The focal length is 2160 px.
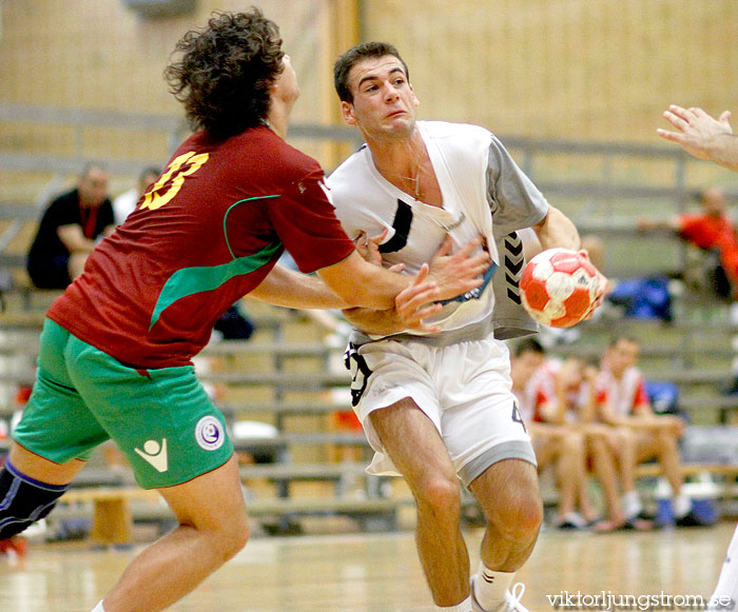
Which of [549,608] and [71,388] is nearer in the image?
[71,388]

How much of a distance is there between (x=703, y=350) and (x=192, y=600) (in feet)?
40.5

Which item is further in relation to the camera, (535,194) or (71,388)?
(535,194)

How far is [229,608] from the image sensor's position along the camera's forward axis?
32.3ft

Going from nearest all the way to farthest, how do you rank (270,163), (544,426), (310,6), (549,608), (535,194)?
(270,163), (535,194), (549,608), (544,426), (310,6)

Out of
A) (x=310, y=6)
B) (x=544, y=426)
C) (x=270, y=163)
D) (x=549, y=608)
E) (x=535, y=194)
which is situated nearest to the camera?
(x=270, y=163)

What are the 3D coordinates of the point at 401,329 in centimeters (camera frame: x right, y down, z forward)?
(11, 8, 731)

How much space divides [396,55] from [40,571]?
565 cm

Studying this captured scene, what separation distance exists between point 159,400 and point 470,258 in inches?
67.9

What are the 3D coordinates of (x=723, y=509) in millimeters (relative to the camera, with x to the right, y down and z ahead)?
(3158, 1811, 19187)

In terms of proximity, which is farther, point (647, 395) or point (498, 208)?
point (647, 395)

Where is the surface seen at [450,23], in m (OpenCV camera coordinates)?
(1.05, -3.62, 27.62)

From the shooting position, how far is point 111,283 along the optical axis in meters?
6.04

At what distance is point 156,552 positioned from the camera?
19.4 feet

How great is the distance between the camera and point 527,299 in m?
7.27

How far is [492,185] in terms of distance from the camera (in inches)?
301

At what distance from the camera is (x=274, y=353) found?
65.3 feet

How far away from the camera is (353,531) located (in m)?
16.8

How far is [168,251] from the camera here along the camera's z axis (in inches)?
235

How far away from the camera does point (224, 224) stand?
6020 millimetres

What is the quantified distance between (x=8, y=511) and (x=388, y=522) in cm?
1060

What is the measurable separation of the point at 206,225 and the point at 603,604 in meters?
3.77

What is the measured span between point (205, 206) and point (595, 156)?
1972 cm
